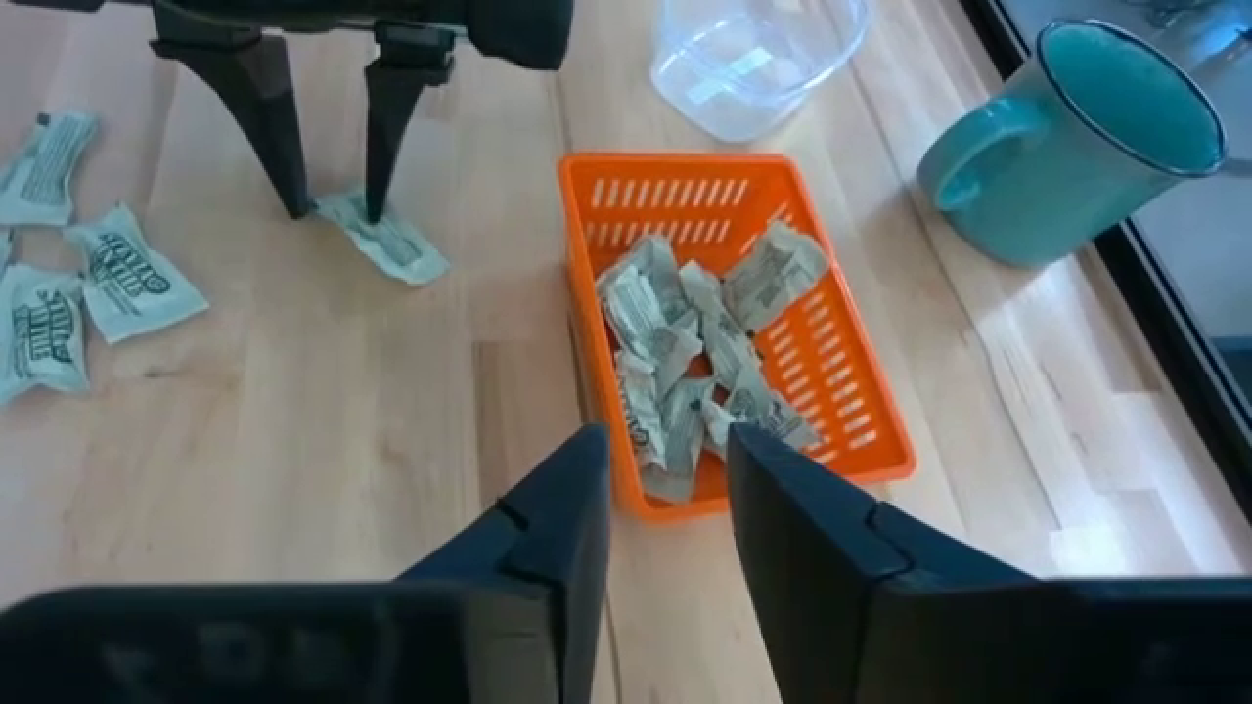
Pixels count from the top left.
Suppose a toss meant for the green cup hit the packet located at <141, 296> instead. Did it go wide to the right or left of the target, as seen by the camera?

Left.

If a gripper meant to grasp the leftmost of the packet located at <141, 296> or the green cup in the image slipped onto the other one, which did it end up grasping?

The green cup.

